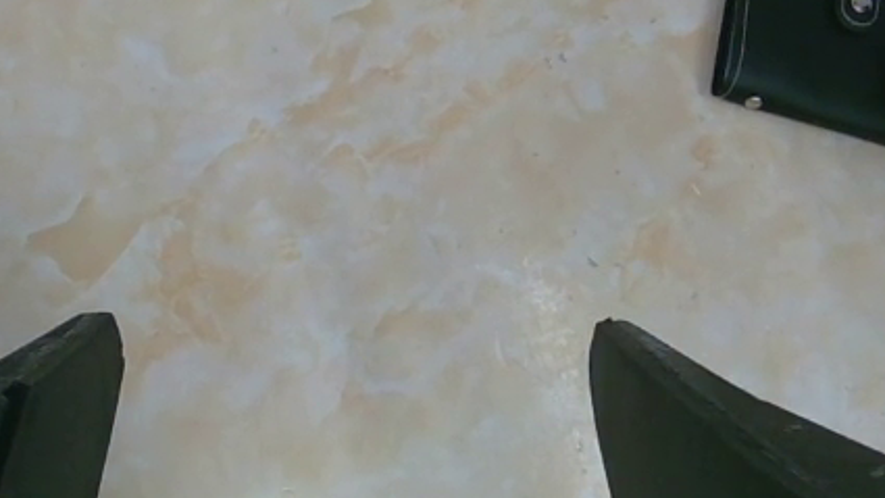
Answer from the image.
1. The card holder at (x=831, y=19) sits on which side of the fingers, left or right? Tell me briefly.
The card holder at (x=831, y=19) is positioned to the gripper's right.
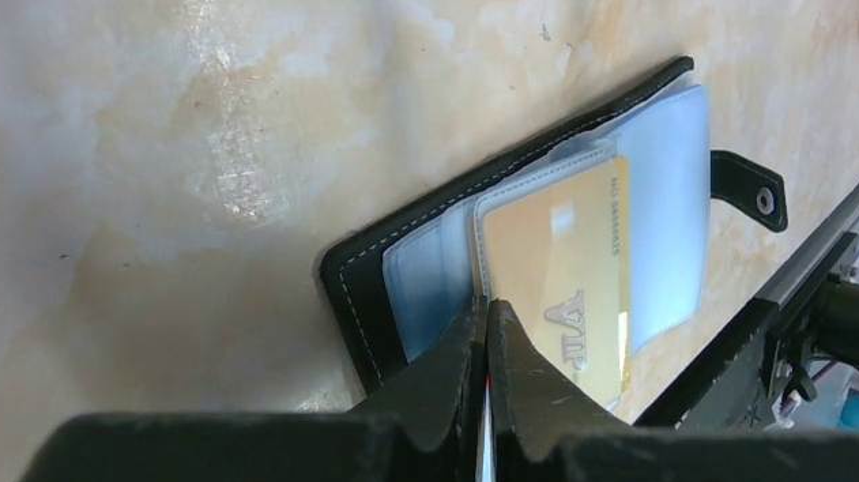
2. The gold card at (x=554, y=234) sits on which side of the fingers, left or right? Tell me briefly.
The gold card at (x=554, y=234) is positioned to the gripper's right.
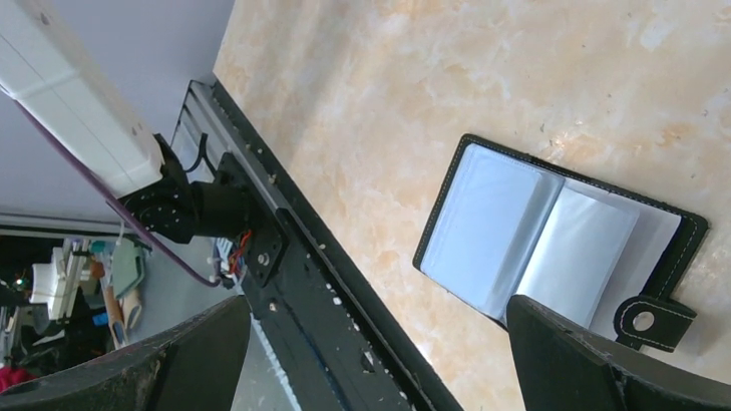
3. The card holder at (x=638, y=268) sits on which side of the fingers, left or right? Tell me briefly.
The card holder at (x=638, y=268) is positioned to the gripper's right.
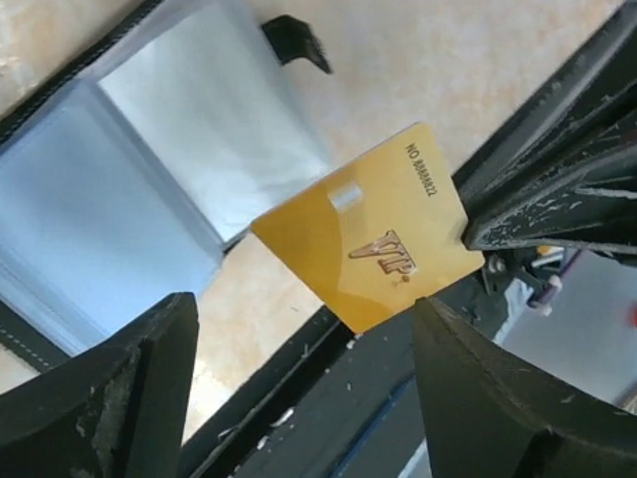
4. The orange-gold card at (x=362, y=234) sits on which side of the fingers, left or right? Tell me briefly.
The orange-gold card at (x=362, y=234) is positioned to the gripper's right.
